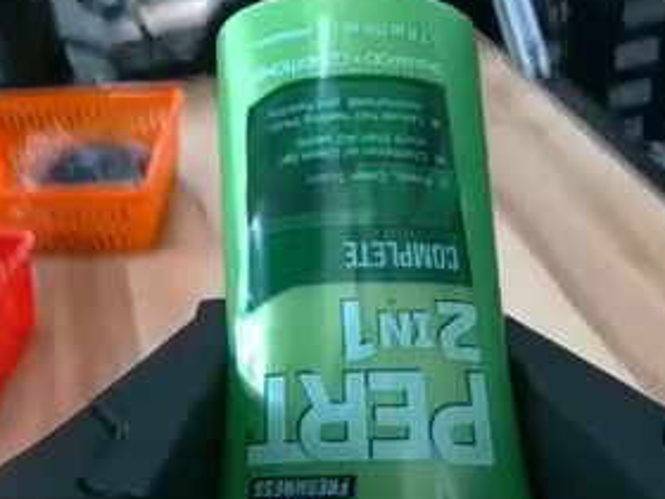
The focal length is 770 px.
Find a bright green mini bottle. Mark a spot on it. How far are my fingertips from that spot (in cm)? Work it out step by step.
Where the fingertips would meet: at (360, 364), depth ≈ 11.0 cm
Bright green mini bottle: at (352, 198), depth ≈ 9.1 cm
Forward = object depth - fingertip depth = 9.1 - 11.0 = -1.9 cm
Right of the fingertips ≈ -0.3 cm
Down from the fingertips ≈ -2.3 cm
Distance = √(forward² + right² + down²) = √((-1.9)² + (-0.3)² + (-2.3)²) = 3.0 cm
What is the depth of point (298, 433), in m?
0.081
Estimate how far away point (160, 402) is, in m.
0.076
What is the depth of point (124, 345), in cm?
52.1
